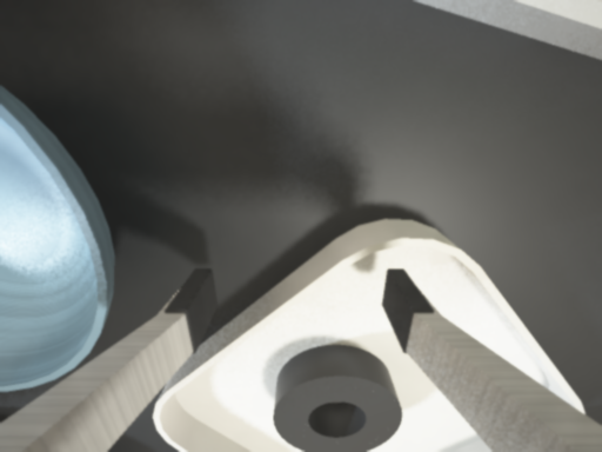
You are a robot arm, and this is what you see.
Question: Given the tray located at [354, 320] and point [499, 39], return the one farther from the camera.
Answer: The tray located at [354, 320].

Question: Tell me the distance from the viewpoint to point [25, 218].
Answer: 11.2 centimetres.

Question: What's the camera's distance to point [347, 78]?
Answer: 9.3 centimetres.

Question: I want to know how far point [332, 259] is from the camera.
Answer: 10.6 centimetres.

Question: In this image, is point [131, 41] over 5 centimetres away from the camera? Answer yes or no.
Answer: Yes.

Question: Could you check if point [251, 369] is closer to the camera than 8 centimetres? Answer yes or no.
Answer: No.

